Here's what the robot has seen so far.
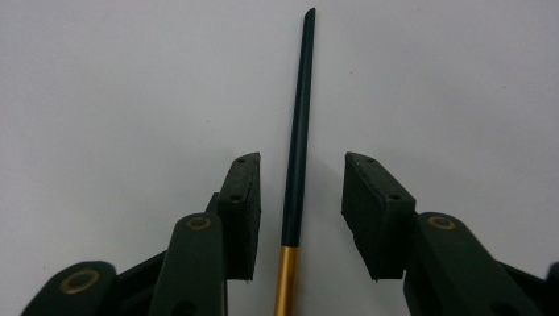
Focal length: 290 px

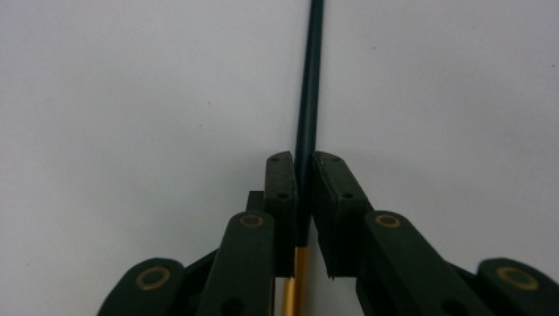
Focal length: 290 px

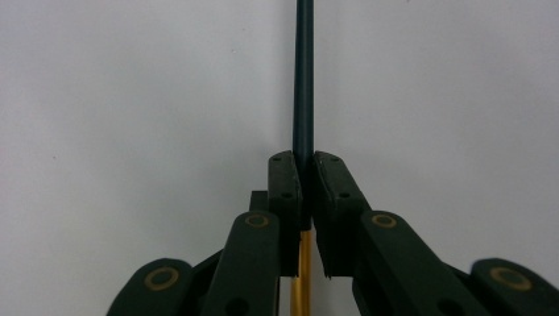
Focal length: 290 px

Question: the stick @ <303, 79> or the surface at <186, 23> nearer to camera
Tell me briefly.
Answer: Should be the stick @ <303, 79>.

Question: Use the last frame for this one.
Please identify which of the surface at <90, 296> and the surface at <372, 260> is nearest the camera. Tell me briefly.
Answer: The surface at <372, 260> is in front.

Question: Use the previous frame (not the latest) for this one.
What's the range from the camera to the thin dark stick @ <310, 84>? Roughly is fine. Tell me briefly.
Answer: Close to 0.11 metres.

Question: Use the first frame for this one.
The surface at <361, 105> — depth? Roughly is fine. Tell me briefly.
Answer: 0.13 metres, roughly.

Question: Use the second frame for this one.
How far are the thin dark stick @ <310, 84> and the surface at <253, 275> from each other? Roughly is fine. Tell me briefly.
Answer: Around 0.08 metres.

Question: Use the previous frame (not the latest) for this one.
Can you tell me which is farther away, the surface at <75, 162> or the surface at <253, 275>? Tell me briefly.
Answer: The surface at <75, 162> is deeper.

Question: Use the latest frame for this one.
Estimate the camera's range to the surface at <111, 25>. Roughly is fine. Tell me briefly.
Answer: Roughly 0.12 metres from the viewpoint.

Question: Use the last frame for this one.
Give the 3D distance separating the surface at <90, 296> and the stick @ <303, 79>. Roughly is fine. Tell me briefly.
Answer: The distance is about 0.12 metres.

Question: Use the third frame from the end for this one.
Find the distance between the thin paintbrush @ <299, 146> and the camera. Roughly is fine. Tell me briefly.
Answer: Approximately 0.13 metres.

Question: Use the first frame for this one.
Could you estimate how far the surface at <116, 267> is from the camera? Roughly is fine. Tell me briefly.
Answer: 0.12 metres, roughly.

